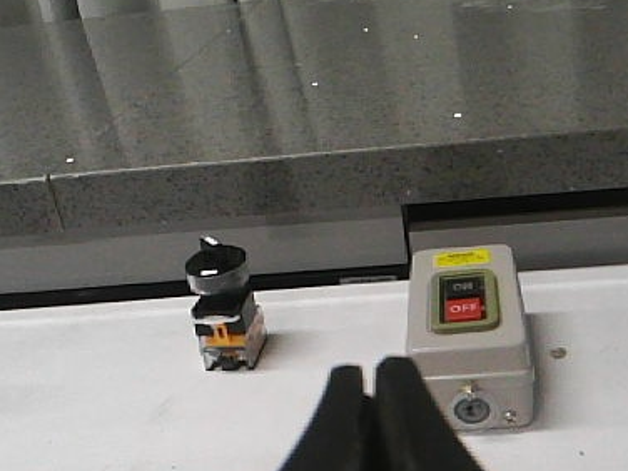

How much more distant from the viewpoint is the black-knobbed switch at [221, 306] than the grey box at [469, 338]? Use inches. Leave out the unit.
3
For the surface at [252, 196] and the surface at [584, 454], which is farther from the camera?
surface at [252, 196]
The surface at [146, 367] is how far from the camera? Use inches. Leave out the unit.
20
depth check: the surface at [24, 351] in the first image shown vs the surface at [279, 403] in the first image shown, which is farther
surface at [24, 351] in the first image shown
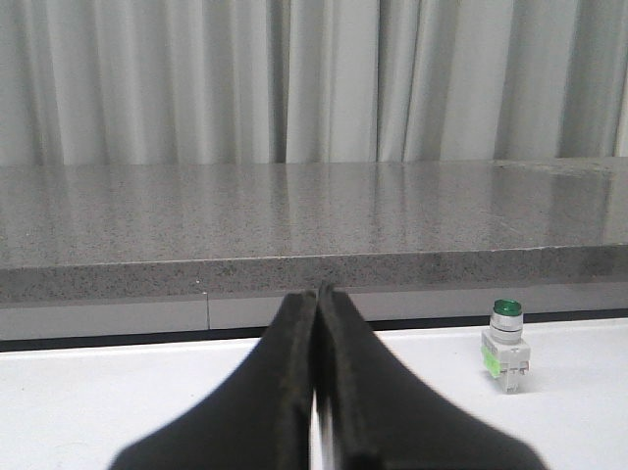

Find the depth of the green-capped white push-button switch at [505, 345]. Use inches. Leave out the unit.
17
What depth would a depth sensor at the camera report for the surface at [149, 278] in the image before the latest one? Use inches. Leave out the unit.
22
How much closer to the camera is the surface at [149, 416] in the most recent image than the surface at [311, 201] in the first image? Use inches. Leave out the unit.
4
